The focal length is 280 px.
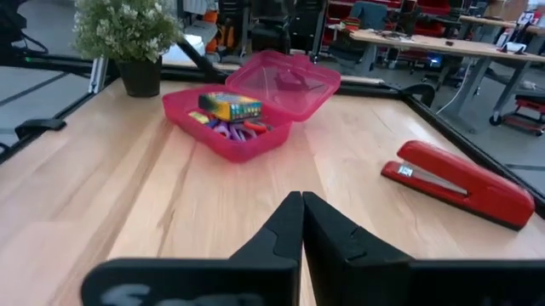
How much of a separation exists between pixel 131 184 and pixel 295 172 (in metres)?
0.218

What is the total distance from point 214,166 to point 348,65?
2.996m

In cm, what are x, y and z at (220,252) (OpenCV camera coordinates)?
(-5.3, 9.9, 27.4)

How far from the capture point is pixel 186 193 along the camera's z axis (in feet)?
1.121

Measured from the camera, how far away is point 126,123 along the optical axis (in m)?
0.471

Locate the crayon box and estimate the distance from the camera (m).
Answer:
(231, 105), 0.448 m

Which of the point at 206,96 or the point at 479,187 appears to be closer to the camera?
the point at 479,187

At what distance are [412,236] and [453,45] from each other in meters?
2.684

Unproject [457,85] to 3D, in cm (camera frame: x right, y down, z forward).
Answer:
(243.4, -89.8, 360.4)

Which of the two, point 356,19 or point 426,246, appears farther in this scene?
point 356,19

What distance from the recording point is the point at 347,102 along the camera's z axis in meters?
0.679

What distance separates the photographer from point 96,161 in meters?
0.376

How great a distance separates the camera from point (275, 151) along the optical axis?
44.7 cm

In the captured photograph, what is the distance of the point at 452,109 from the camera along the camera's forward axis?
2.941m

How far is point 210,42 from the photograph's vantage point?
3.088 meters

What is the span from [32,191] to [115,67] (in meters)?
0.414

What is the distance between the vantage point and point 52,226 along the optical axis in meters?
0.277

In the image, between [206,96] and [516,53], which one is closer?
[206,96]
